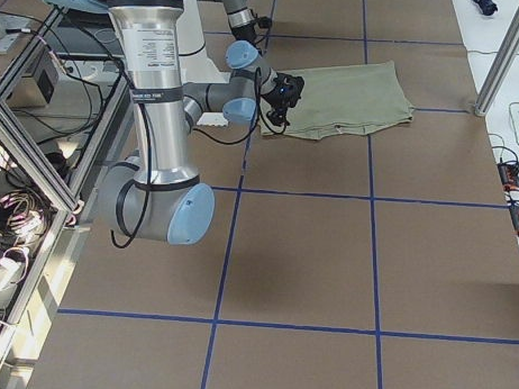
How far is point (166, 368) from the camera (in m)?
0.957
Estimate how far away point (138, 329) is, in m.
1.008
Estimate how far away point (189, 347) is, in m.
0.984
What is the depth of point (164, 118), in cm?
69.5
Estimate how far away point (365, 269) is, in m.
1.102
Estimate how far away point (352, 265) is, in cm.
111.2
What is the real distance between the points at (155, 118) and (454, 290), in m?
0.830
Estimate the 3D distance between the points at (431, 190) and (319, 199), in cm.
34.4
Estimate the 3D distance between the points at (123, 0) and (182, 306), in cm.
70.3
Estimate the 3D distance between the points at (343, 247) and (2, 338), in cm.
150.1
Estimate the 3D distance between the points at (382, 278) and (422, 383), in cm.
26.7
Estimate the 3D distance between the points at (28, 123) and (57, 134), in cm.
20.8
